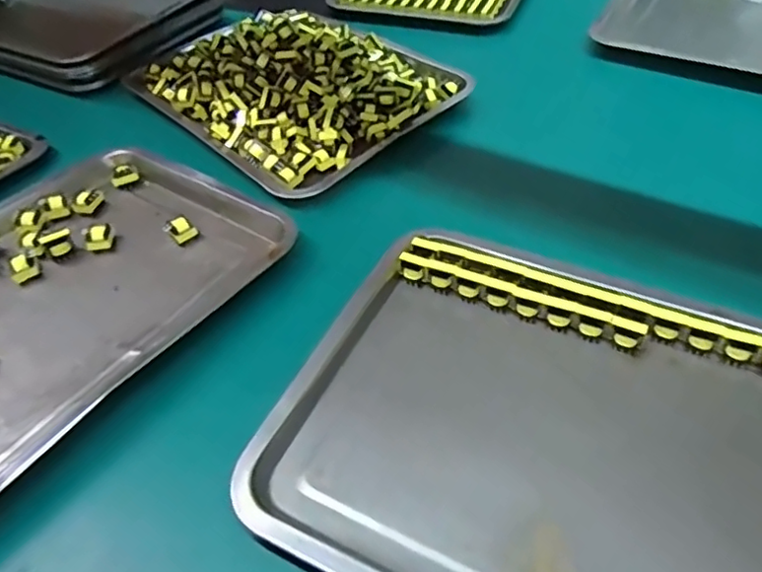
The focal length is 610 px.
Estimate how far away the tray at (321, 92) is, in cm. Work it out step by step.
Edges: (124, 81), (474, 84)
Real size ~ 42.0 cm
Apparent size = sqrt((474 - 124)**2 + (84 - 81)**2) = 350 px
Distance from the camera = focal length * real size / apparent size = 610 * 42.0 / 350 = 73.2 cm
